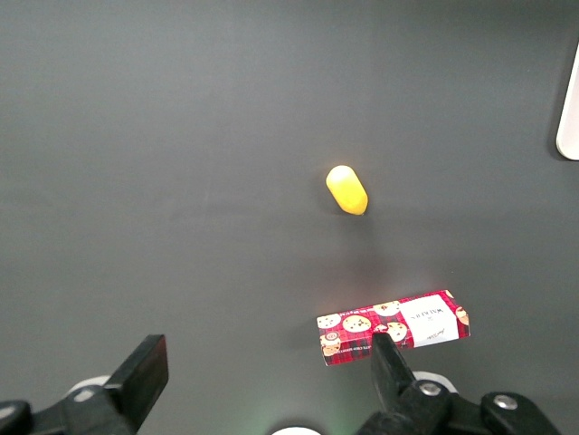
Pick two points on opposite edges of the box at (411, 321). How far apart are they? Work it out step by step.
True span ≈ 24.0 cm
Edge pixels: (320, 341), (465, 311)
Span in pixels = √((465 - 320)² + (341 - 311)²) = 148 px
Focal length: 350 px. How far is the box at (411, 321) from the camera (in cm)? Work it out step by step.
Depth = focal length · true span / span in pixels = 350 · 24.0 / 148 = 56.8 cm
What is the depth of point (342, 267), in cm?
61.3
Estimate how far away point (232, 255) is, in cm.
60.9
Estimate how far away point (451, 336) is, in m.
0.551
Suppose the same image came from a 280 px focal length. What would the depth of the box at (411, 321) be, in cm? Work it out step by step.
Depth = focal length · true span / span in pixels = 280 · 24.0 / 148 = 45.4 cm
